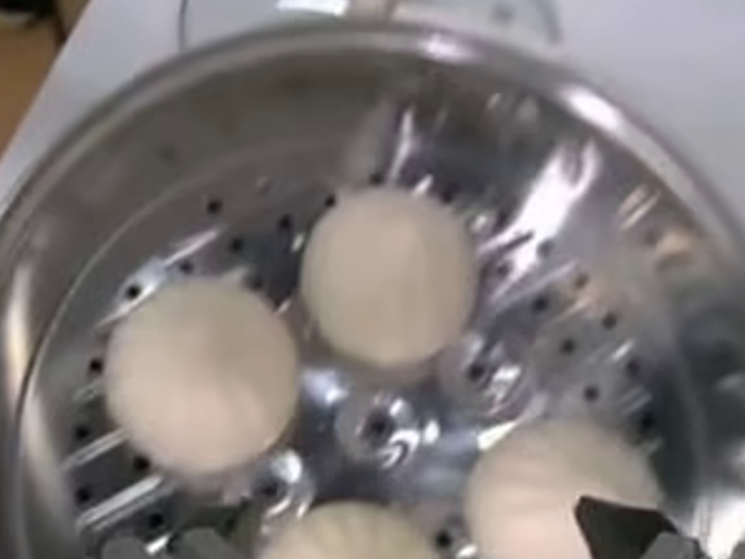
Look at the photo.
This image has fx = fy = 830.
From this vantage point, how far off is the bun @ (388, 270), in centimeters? 32.4 cm
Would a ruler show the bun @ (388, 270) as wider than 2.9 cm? yes
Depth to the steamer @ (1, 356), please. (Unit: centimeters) 29.7 cm
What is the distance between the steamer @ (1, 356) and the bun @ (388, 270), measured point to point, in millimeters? 146 mm
